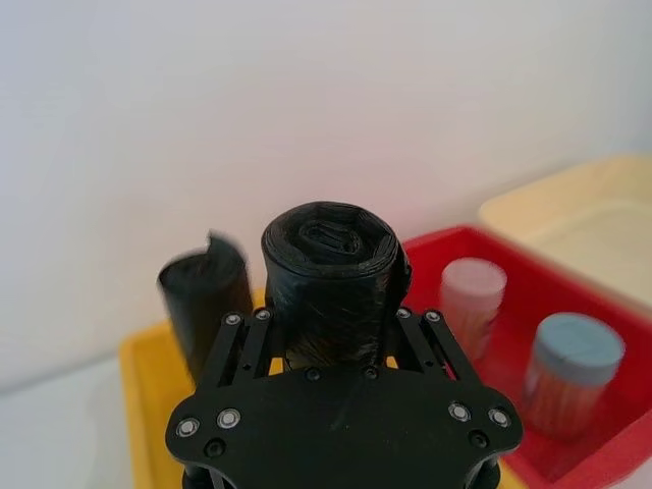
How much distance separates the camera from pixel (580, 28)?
Around 52.9 cm.
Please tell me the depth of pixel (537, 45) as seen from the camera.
Around 50.9 cm.
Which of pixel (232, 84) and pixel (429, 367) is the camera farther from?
Pixel (232, 84).
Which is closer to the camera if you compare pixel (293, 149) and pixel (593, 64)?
Pixel (293, 149).
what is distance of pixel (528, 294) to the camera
Around 41.2 cm.
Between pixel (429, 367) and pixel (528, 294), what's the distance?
Around 32.1 cm.
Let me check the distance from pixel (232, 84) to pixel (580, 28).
Around 47.7 cm.
